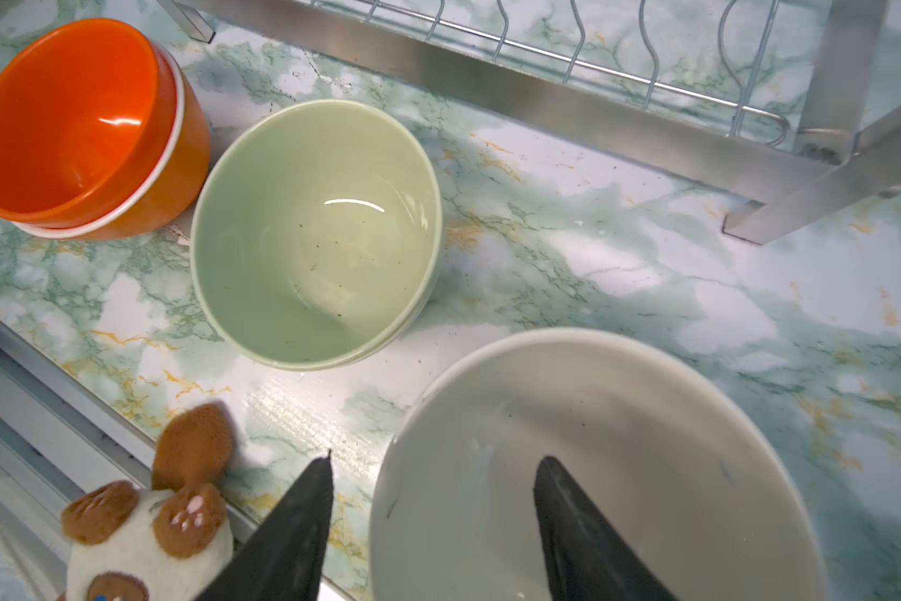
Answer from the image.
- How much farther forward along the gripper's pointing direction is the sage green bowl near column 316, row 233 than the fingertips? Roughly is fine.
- About 5 inches
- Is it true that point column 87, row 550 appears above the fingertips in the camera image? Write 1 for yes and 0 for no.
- 0
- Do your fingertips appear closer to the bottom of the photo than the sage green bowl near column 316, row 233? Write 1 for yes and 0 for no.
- 1
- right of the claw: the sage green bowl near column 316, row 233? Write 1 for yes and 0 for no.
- 0
